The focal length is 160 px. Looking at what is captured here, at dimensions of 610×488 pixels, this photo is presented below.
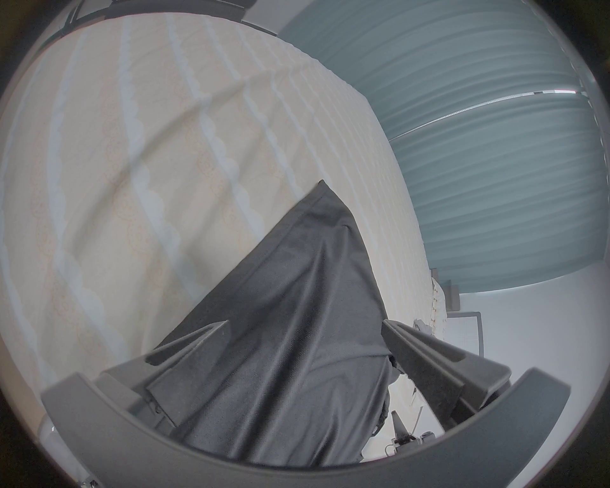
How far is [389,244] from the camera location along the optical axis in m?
0.42

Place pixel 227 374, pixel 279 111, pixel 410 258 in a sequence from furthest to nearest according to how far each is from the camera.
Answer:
pixel 410 258 → pixel 279 111 → pixel 227 374

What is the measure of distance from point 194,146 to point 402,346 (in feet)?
0.68

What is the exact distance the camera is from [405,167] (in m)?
1.14

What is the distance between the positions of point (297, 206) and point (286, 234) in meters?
0.04

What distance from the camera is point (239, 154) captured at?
0.488 feet

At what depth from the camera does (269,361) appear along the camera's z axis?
0.13m

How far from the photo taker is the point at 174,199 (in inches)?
4.08

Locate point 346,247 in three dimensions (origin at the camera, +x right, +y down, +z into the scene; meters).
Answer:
(0.059, 0.006, 0.228)

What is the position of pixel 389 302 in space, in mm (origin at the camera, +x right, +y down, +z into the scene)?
(209, 145, 361)

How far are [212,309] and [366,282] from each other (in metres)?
0.24

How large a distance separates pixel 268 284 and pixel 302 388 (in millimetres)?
130

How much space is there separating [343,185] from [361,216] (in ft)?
0.23

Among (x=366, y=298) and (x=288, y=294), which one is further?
(x=366, y=298)

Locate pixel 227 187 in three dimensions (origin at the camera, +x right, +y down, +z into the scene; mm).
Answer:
(-69, -51, 136)

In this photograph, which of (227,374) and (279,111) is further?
(279,111)

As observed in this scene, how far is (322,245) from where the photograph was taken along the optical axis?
20.8 cm

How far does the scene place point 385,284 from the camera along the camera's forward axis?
1.160ft

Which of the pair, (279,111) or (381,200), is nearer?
(279,111)

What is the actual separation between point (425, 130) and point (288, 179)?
4.583 ft

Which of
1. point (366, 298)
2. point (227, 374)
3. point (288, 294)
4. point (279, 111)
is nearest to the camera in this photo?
point (227, 374)

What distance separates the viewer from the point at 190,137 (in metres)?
0.11

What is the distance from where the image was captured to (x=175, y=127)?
0.10m
